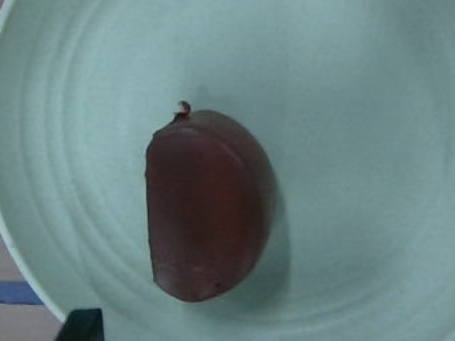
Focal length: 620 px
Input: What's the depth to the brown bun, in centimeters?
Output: Approximately 19.7 cm.
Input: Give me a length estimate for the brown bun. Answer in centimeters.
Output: Estimated 6.3 cm.
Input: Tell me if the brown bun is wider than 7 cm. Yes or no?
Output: No.
